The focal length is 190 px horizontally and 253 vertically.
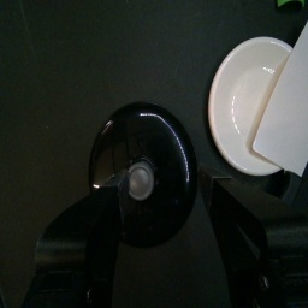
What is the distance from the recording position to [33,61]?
21.0 cm

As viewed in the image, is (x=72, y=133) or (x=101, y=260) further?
(x=72, y=133)

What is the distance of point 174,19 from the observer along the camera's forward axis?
0.199 metres

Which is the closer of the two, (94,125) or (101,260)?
(101,260)

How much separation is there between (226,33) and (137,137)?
0.406ft

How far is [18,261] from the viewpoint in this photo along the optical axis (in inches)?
8.40

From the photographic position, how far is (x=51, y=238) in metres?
0.072

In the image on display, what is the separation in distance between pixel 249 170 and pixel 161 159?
3.47 inches

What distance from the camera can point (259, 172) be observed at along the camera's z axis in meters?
0.187

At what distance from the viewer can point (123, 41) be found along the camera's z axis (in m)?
0.203

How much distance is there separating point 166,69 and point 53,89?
12.6 cm

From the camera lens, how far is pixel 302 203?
0.192 meters

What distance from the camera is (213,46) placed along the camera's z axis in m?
0.196

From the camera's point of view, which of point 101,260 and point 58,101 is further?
point 58,101

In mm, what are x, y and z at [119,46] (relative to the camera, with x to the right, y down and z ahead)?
(-37, -88, 203)

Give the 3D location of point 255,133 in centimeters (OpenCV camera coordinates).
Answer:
(10.3, -1.6, 19.0)

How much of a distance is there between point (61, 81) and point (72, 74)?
0.045ft
